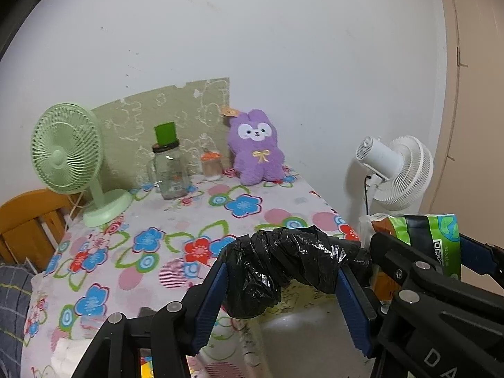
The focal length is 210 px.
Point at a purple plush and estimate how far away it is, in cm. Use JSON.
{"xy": [257, 148], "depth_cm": 52.3}
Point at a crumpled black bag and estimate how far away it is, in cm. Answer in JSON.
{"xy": [288, 266], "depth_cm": 11.5}
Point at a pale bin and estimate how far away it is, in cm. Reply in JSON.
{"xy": [312, 353], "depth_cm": 19.5}
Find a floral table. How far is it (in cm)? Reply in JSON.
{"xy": [173, 225], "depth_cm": 40.5}
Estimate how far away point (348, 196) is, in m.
0.899
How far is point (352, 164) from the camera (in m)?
0.814
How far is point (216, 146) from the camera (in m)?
0.605
